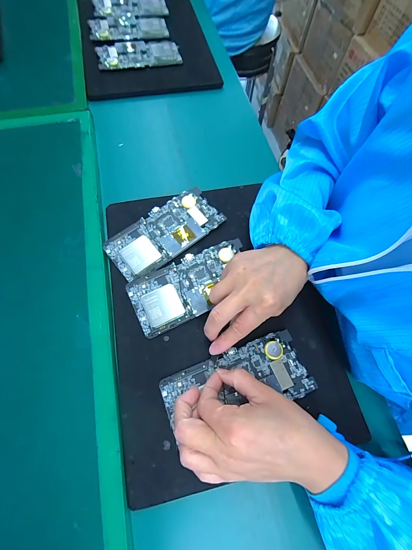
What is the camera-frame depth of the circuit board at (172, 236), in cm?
34.0
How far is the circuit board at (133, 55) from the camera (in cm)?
48.6
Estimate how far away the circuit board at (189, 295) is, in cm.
31.4
